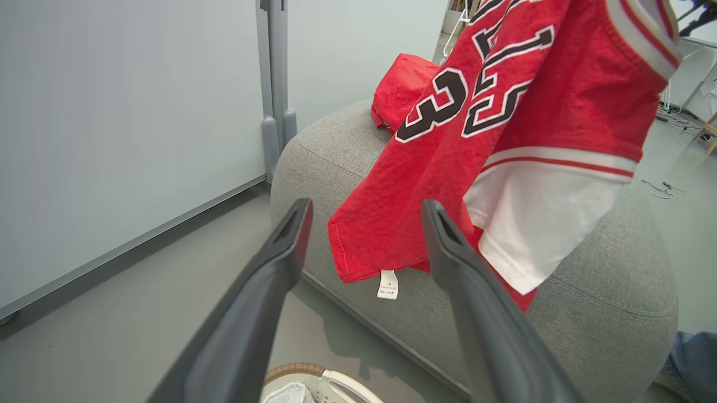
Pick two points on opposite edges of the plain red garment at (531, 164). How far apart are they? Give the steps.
Real size ≈ 16.2 cm
Endpoints: (424, 89), (603, 214)
Size in the image = √((603 - 424)² + (214 - 89)²) = 218 px
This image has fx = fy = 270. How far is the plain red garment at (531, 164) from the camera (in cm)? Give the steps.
Depth = focal length · real size / size in the image = 270 · 16.2 / 218 = 20.1 cm
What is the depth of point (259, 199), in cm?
76.6
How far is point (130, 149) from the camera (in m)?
0.447
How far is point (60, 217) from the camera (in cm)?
39.9
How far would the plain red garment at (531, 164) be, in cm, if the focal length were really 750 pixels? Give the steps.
Depth = focal length · real size / size in the image = 750 · 16.2 / 218 = 55.7 cm
